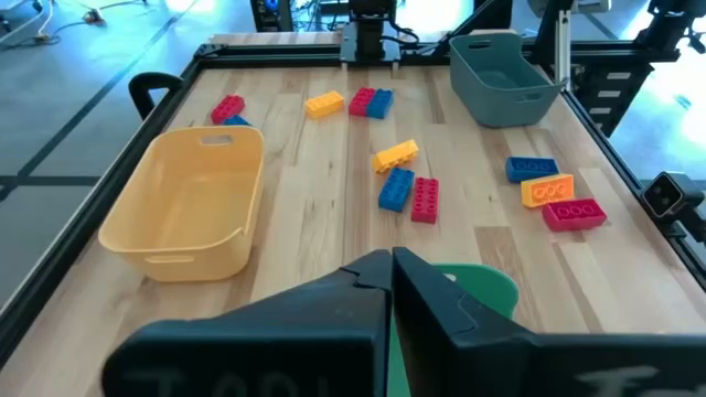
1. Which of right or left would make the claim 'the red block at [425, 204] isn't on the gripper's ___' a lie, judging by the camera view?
right
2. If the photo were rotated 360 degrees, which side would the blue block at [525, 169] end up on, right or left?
right
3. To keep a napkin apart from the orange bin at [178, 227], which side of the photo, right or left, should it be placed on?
right
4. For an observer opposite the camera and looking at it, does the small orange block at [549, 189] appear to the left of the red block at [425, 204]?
yes
